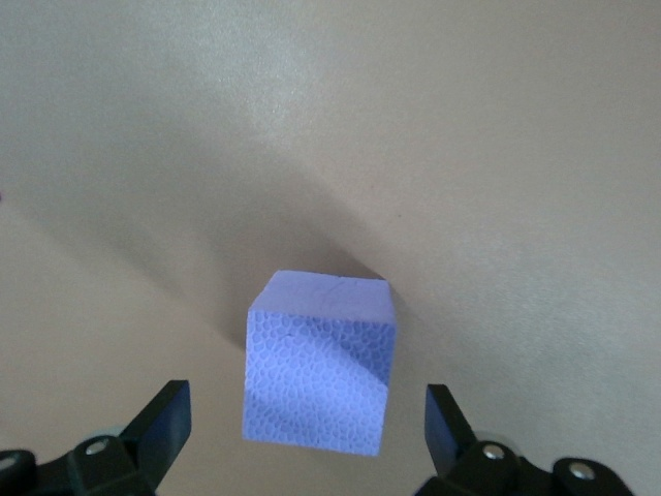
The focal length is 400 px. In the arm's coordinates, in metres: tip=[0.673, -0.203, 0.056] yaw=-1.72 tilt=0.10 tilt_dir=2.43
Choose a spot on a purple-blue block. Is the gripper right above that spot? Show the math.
Purple-blue block: at (320, 343)
Going straight down, the gripper lands at: (308, 403)
Offset right in the picture ≈ 0.006 m
Offset up in the picture ≈ 0.027 m
Picture right, in the arm's axes = (cos(yaw), sin(yaw)) = (cos(-1.72), sin(-1.72)) = (-0.149, -0.989)
Picture up, in the arm's axes = (-sin(yaw), cos(yaw)) = (0.989, -0.149)
Move = offset right * picture right + offset up * picture up = 0.006 * (-0.149, -0.989) + 0.027 * (0.989, -0.149) = (0.026, -0.010) m
Goal = tip + move = (0.673, -0.203) + (0.026, -0.010) = (0.699, -0.213) m
Distance to move = sqrt(0.026^2 + (-0.010)^2) = 0.028 m
Lined up (within 0.02 m)? 0.028 >= 0.02, so no
